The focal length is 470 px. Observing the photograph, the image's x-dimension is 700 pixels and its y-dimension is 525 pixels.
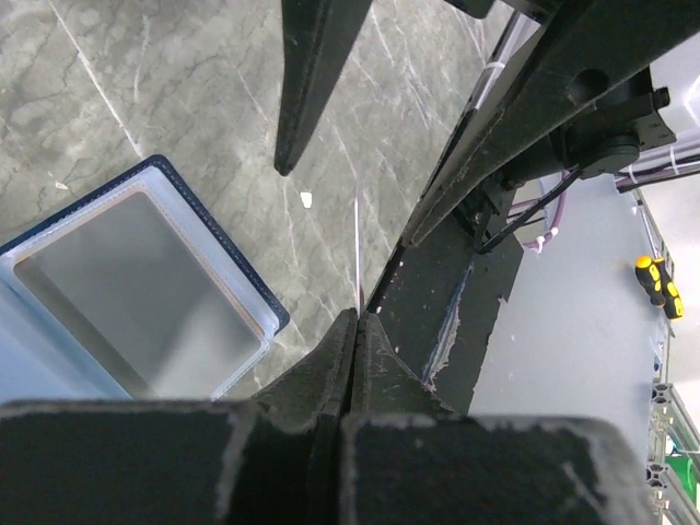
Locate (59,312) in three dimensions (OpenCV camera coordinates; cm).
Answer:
(-10.6, 1.8, 17.8)

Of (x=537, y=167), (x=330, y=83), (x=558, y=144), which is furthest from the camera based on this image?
(x=537, y=167)

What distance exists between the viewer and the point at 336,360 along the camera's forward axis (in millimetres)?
101

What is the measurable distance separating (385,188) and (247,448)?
0.31 meters

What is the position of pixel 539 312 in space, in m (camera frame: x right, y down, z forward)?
(0.187, 0.049, 0.452)

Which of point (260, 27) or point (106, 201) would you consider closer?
point (106, 201)

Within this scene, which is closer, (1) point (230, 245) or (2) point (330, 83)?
(2) point (330, 83)

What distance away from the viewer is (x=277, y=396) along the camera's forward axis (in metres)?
0.08

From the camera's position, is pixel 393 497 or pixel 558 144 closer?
pixel 393 497

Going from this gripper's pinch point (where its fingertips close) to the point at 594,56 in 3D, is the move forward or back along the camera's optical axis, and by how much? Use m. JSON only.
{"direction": "back", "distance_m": 0.048}

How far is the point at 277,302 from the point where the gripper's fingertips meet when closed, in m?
0.11

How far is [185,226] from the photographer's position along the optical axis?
0.687 feet

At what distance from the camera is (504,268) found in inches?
16.41

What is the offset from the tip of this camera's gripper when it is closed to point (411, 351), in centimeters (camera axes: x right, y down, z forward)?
(3.9, 4.3, 17.4)

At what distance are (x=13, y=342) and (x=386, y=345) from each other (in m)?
0.13

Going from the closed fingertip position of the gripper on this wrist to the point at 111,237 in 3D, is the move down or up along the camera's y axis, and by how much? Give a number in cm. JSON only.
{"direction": "up", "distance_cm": 2.8}

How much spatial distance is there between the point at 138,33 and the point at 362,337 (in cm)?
20.3

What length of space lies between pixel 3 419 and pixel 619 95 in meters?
0.38

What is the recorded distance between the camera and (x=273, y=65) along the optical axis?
11.22 inches

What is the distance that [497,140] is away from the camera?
0.13 meters

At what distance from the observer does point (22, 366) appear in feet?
0.54

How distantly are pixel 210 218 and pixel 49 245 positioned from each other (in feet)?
0.23

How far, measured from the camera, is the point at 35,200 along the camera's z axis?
0.638 ft

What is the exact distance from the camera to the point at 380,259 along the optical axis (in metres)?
0.32

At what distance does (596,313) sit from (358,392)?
55.1 centimetres

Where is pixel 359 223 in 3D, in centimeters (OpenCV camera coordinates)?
(0.7, -2.5, 31.1)

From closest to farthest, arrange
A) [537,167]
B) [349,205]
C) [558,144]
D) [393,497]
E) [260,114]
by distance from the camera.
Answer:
[393,497], [260,114], [349,205], [558,144], [537,167]
